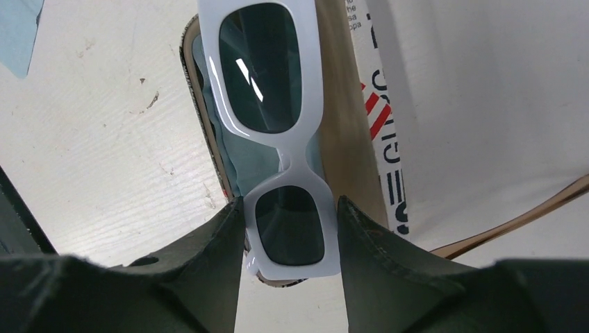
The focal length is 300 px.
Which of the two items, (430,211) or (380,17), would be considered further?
(430,211)

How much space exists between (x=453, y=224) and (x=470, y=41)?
98mm

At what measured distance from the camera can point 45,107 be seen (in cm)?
26.4

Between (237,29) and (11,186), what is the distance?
1.233 feet

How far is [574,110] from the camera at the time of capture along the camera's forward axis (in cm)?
13.7

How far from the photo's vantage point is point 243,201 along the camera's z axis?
13.5 cm

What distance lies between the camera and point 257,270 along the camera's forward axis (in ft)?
0.509

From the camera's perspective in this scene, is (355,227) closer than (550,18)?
Yes

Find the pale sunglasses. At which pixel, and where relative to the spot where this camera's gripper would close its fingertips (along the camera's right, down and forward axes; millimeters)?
(294,163), offset (1, -20, -24)

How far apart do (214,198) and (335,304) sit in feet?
0.394

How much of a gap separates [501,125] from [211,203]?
194mm

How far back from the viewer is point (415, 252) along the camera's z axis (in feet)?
0.267

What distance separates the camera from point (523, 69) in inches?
5.46

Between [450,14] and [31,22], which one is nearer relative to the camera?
[450,14]

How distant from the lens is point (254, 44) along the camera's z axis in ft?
0.375

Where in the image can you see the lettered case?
(378, 139)

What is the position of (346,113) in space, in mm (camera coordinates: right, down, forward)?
(22, -24, 128)

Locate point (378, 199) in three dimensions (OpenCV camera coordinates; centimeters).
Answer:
(3.9, 1.4, 14.0)

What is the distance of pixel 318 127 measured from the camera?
125mm
